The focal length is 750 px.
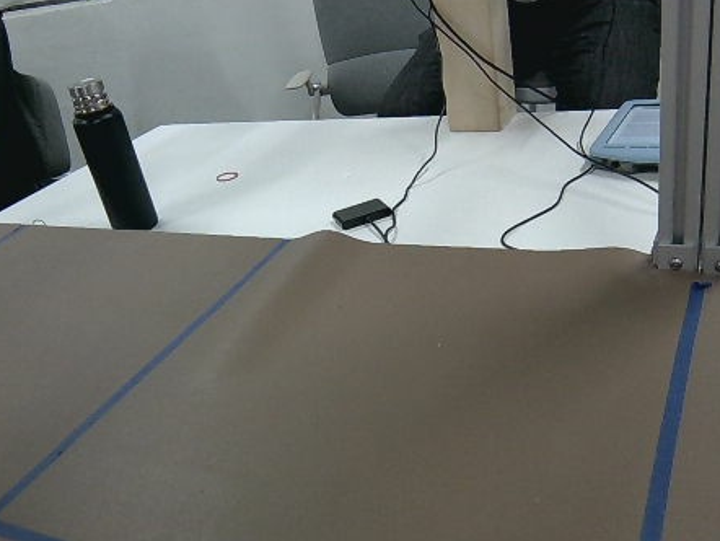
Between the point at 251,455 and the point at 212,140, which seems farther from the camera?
the point at 212,140

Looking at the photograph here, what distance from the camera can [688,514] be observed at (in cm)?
38.7

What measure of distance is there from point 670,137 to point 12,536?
519 millimetres

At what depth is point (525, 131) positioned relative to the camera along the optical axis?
1.248 m

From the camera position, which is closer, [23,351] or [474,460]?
[474,460]

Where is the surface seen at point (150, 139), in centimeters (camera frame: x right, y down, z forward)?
(-44.6, -27.9, 162.7)

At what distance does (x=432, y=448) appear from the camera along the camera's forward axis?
0.469 meters

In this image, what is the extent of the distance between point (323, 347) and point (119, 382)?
167mm

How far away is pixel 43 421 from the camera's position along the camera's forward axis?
577 millimetres

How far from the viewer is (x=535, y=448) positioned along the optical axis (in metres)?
0.452

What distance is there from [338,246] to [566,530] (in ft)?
1.350

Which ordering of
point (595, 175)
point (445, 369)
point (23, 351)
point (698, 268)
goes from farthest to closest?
point (595, 175), point (23, 351), point (698, 268), point (445, 369)

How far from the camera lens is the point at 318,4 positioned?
8.221 feet

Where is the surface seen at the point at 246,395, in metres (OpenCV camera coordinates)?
(-0.084, 0.093, 0.557)

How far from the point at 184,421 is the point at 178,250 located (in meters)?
0.312

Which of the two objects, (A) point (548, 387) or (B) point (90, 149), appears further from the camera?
(B) point (90, 149)

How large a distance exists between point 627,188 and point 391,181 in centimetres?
35.2

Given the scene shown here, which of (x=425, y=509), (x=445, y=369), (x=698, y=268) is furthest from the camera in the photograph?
(x=698, y=268)

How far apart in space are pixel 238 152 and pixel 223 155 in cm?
2.9

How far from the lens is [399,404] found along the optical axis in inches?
20.18

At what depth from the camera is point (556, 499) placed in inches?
16.24

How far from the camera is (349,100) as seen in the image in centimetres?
248.7

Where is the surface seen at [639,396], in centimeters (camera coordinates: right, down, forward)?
(17.8, 8.1, 47.3)
